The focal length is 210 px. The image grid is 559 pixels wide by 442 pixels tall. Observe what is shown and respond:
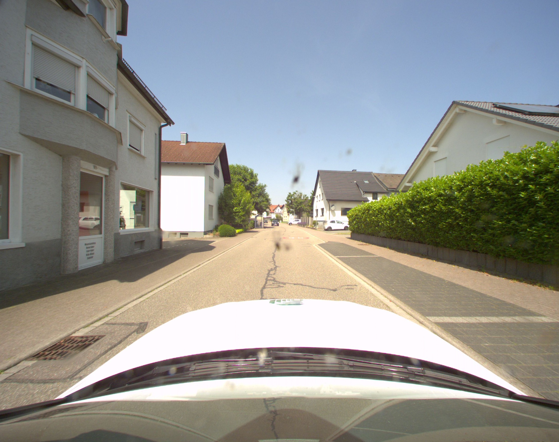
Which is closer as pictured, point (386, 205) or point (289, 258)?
point (289, 258)

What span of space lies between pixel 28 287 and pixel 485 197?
11.1 m

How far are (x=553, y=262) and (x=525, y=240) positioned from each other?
0.61 meters

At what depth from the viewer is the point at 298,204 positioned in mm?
64262

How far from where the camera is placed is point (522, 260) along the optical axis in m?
5.11

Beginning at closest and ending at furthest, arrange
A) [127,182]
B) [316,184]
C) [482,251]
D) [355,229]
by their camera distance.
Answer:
[482,251]
[127,182]
[355,229]
[316,184]

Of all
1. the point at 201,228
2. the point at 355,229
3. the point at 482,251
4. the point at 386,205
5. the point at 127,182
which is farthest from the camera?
the point at 201,228

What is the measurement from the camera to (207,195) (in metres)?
19.5

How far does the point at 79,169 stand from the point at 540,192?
11.1 metres

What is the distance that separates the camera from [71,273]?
541 cm

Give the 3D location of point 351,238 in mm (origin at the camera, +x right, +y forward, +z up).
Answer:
(5487, 16816, -1515)

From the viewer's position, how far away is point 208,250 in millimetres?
10542

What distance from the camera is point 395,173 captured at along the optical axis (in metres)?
36.6

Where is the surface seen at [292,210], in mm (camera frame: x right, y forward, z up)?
(2983, 66758, 2760)

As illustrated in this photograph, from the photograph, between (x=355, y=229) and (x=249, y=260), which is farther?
(x=355, y=229)

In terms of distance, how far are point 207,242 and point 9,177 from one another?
1048 centimetres

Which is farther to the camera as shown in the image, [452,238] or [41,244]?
[452,238]

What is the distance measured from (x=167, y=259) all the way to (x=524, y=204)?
10555 mm

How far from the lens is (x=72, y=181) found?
544cm

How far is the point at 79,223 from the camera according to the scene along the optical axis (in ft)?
18.6

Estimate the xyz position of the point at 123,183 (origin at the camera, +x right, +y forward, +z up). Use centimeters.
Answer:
(-610, 797, 137)

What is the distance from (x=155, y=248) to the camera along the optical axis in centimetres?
1035

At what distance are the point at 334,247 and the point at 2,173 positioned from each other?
1156 cm
